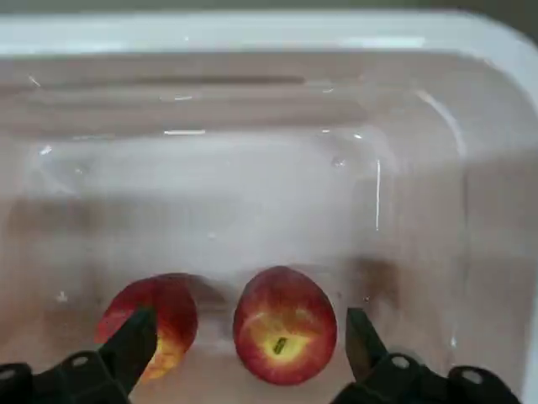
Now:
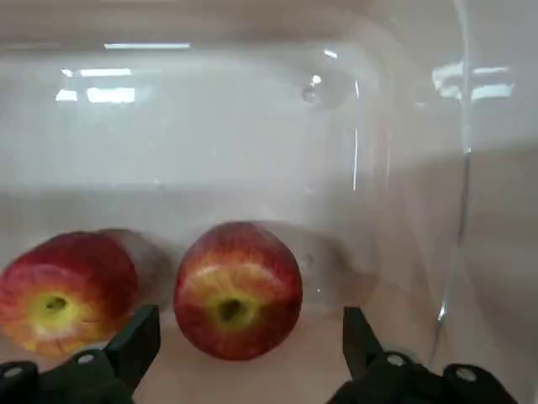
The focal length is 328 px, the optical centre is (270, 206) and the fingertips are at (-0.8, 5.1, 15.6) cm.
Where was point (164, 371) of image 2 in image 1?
[225, 393]
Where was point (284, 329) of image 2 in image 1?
[324, 359]
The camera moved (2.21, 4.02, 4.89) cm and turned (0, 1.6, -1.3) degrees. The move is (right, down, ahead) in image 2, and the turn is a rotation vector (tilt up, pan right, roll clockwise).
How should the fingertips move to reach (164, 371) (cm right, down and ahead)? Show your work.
Match in image 1: (225, 393)
Lens distortion: small
With the camera's turn undone = (225, 393) rotated by (0, -1.6, 1.3) degrees = (211, 393)
Shift in x = 211 - 164 = 47 px
Pixels from centre = 211 - 270 = -59 px
Depth = (focal length * move right - pixels from centre * move ahead) / shift = (328 * 2.21 - (-59) * 4.89) / 47 = (724.88 - (-288.51)) / 47 = 1013.39 / 47 = 21.6 cm
Right of the camera = (x - centre x) * depth / focal length = (164 - 270) * 21.6 / 328 = -7.0 cm
Down from the camera = (y - centre y) * depth / focal length = (371 - 206) * 21.6 / 328 = 10.9 cm
Offset = (right, down, depth) - fingertips = (-7.0, 10.9, 21.6) - (-0.8, 5.1, 15.6) = (-6.2, 5.8, 6.0) cm
Between the fingers? no
